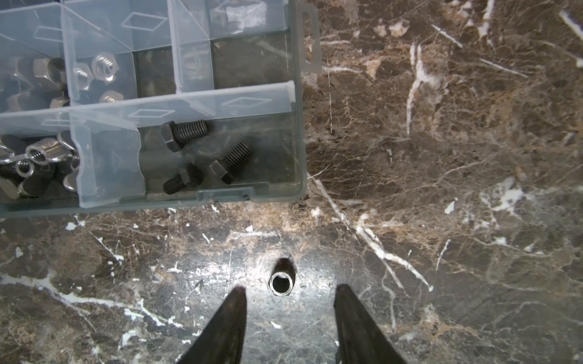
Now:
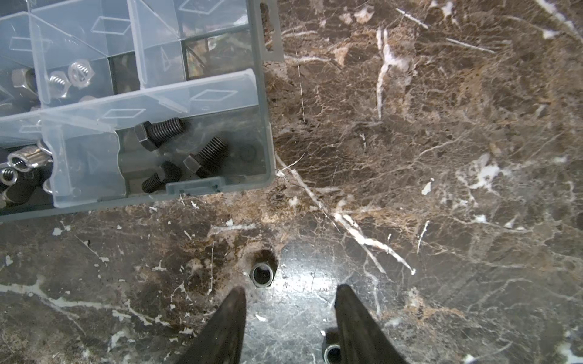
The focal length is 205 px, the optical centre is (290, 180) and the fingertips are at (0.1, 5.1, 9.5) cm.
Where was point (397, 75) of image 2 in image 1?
[428, 92]
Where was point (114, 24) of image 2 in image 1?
[146, 20]
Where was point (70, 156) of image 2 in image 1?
[94, 154]
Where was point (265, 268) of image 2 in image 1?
[285, 277]
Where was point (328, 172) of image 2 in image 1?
[353, 185]
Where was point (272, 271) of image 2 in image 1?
[292, 280]
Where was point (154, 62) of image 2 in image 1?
[188, 64]
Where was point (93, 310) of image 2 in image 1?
[104, 307]
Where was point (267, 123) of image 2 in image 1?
[302, 137]
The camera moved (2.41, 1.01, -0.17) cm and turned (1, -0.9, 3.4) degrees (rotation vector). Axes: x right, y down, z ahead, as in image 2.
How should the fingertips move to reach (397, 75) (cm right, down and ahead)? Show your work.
Same point in image 1: (428, 92)
Lens distortion: small
Without the rotation = (428, 92) rotated by (-1, 0.9, -3.4) degrees = (426, 87)
Parallax in x = 426 − 397 = 29 px
Pixels from centre = 426 − 290 = 136 px
Depth = (focal length × move right − pixels from centre × move ahead) ÷ parallax = (205 × 2.41 − 136 × (-0.17)) ÷ 29 = (494.05 − (-23.12)) ÷ 29 = 517.17 ÷ 29 = 17.8 cm
Right of the camera ≈ 9.3 cm
Down from the camera ≈ -8.6 cm
Offset = (right, down, depth) − fingertips = (9.3, -8.6, 17.8) − (0.1, 5.1, 9.5) = (9.2, -13.7, 8.3) cm
If I closed now, would that point be between the fingertips? no
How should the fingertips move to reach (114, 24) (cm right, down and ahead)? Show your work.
Same point in image 1: (146, 20)
Lens distortion: small
Without the rotation = (146, 20) rotated by (-1, 0.9, -3.4) degrees = (144, 36)
Parallax in x = 144 − 114 = 30 px
Pixels from centre = 144 − 290 = -146 px
Depth = (focal length × move right − pixels from centre × move ahead) ÷ parallax = (205 × 2.41 − (-146) × (-0.17)) ÷ 30 = (494.05 − 24.82) ÷ 30 = 469.23 ÷ 30 = 15.6 cm
Right of the camera ≈ -13.5 cm
Down from the camera ≈ -11.1 cm
Offset = (right, down, depth) − fingertips = (-13.5, -11.1, 15.6) − (0.1, 5.1, 9.5) = (-13.6, -16.2, 6.1) cm
If I closed now, would that point be between the fingertips? no
